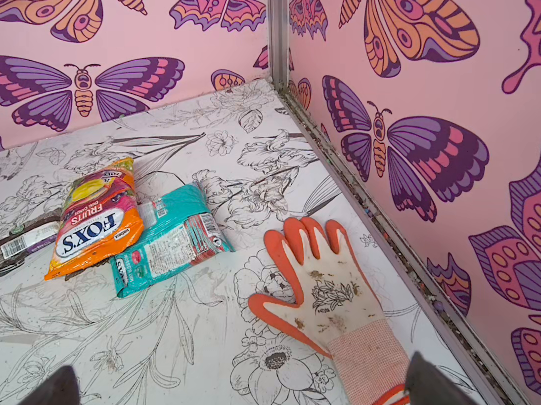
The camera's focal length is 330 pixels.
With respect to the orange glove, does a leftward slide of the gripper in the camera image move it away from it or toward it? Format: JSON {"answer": "away from it"}
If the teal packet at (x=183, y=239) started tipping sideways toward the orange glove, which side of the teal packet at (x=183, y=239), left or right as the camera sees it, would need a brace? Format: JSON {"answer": "right"}
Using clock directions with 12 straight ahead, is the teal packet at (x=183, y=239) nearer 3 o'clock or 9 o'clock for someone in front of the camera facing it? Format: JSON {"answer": "3 o'clock"}
